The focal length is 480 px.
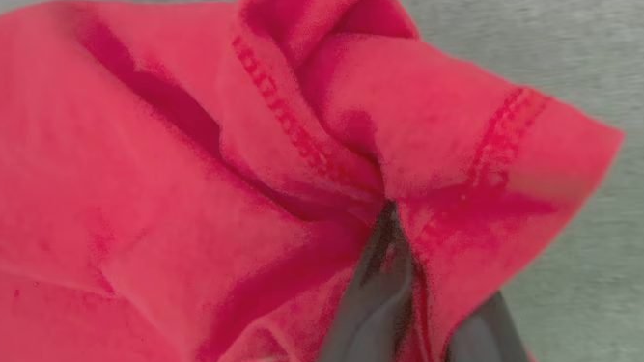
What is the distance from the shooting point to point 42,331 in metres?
0.211

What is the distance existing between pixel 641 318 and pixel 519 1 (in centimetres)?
10.3

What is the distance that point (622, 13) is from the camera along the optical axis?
12.7 cm

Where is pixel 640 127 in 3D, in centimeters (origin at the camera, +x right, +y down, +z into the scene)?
(9.4, -1.5, 12.7)

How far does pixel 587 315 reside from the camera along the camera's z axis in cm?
13.7

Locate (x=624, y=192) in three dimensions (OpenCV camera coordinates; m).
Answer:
(0.089, 0.004, 0.130)

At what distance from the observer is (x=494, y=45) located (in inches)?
5.52

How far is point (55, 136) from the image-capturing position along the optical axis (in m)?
0.175

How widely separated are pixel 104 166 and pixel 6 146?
1.72 inches

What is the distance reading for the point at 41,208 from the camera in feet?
0.627

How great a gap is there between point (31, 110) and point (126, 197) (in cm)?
4.4

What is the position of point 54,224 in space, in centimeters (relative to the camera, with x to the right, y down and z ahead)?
(-9.4, 1.5, 19.0)

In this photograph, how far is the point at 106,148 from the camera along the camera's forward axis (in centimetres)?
16.8

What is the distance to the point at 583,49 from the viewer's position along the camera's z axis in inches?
5.18

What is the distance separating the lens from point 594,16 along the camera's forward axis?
13.0cm

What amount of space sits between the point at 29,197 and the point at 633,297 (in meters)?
0.207
